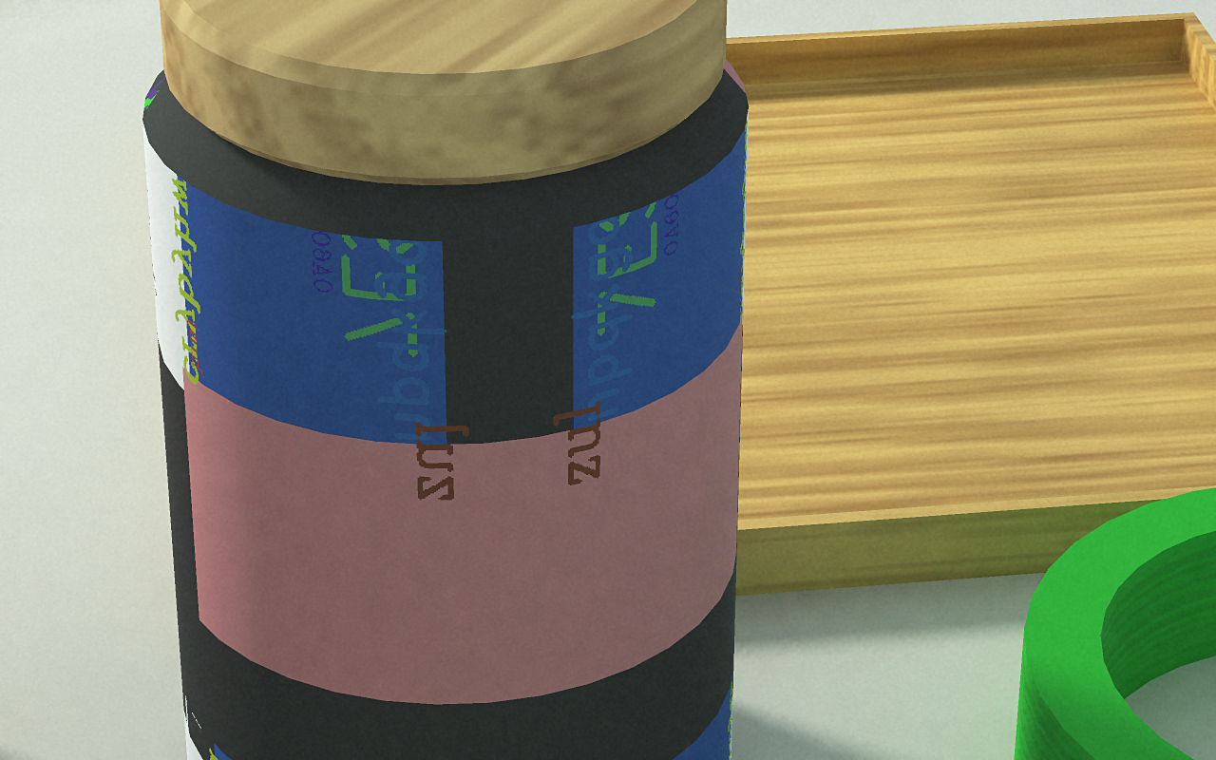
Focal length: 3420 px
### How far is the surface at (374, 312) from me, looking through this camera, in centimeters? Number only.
42

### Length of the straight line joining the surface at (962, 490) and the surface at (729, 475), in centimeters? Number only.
12

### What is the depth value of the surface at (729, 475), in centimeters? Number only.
47

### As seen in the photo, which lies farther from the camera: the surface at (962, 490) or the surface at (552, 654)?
surface at (962, 490)

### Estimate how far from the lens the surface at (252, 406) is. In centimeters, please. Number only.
44

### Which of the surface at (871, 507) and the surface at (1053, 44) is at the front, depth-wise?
surface at (871, 507)

